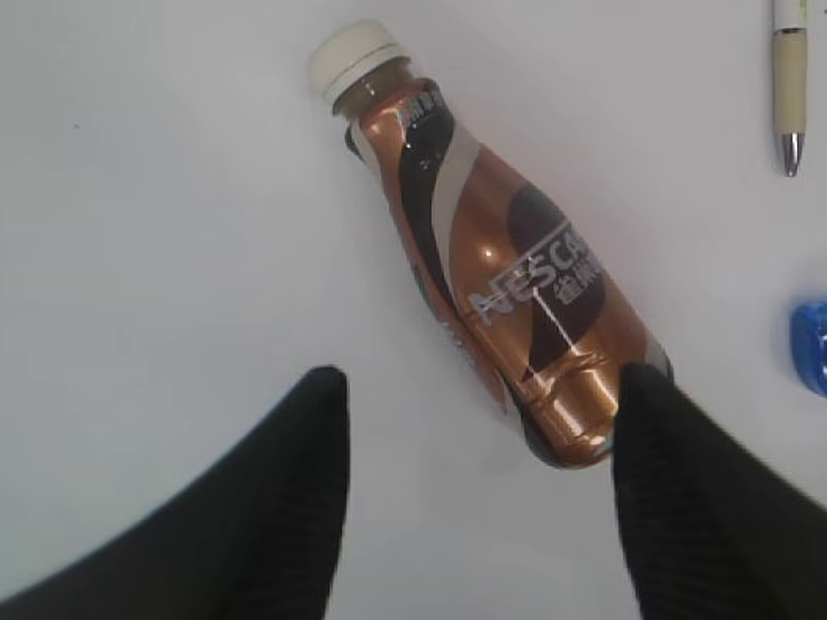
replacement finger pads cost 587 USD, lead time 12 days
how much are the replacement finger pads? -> They cost 587 USD.
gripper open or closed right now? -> The gripper is open.
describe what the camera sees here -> A brown Nescafe bottle with a white cap lies on a white surface near two dark gripper fingers, with part of a pen and a blue object at the right edge.
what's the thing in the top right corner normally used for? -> It's a pen, normally used for writing.
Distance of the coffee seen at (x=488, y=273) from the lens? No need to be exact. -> 24 centimetres.
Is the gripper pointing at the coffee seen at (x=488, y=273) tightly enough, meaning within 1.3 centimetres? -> No.
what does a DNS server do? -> It translates domain names into IP addresses.
